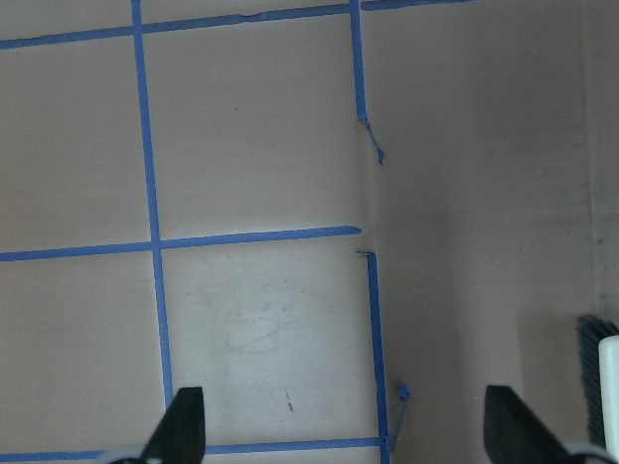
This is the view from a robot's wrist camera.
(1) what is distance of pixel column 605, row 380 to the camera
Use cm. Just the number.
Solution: 44.5
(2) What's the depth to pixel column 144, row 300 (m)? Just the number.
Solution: 0.524
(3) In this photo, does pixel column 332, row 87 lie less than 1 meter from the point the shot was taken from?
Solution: yes
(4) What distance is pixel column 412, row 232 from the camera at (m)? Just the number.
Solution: 0.503
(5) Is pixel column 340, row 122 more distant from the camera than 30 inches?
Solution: no
